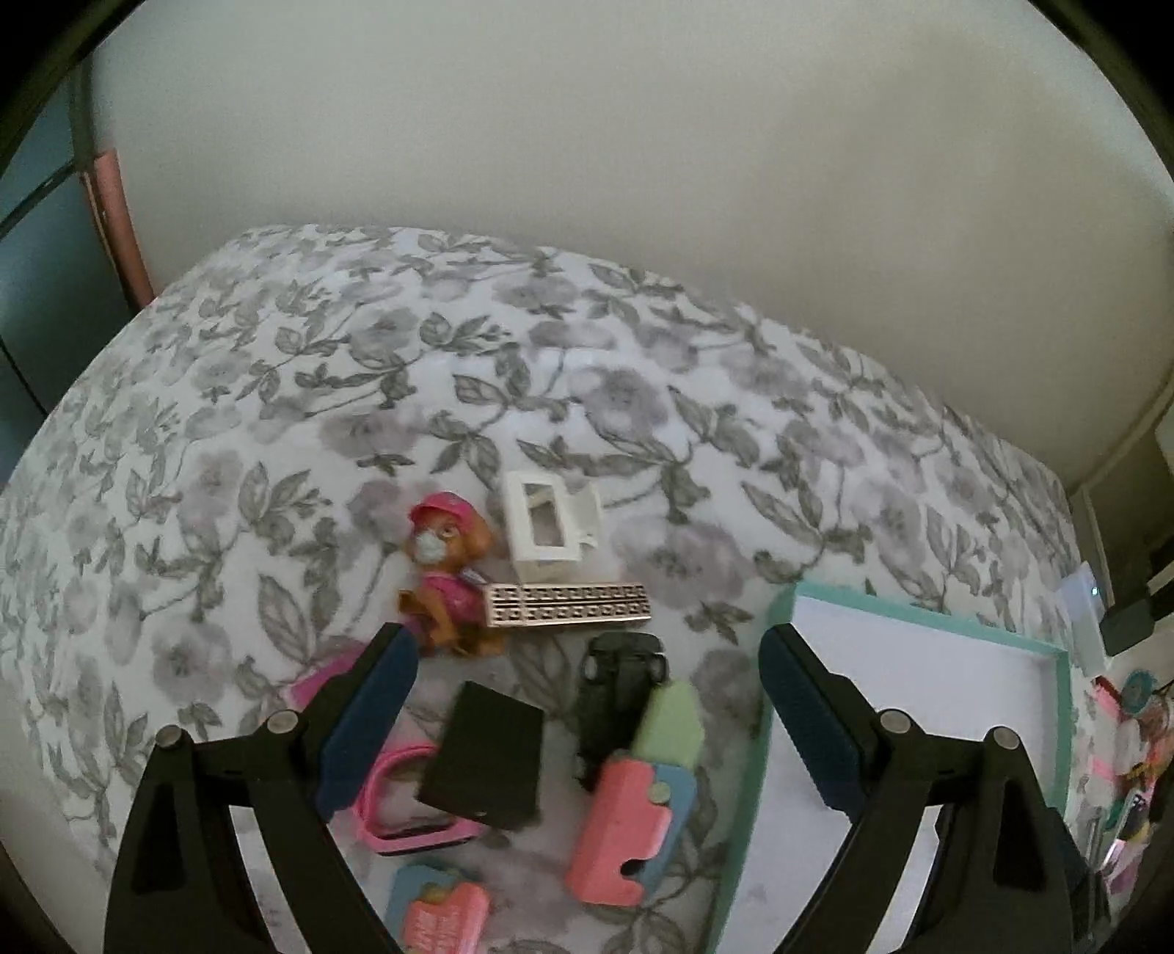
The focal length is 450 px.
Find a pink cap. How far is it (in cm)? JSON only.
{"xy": [442, 501], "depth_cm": 20.9}
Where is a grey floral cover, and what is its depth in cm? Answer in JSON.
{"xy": [205, 514], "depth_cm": 22.5}
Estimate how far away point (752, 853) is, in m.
0.156
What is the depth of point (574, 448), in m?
0.276
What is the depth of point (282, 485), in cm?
24.3
